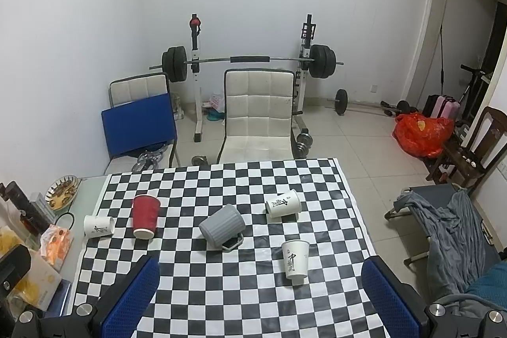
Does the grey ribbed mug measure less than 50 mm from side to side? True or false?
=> False.
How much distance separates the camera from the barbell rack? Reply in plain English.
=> Roughly 1888 mm.
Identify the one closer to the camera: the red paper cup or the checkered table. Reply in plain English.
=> Closer: the checkered table
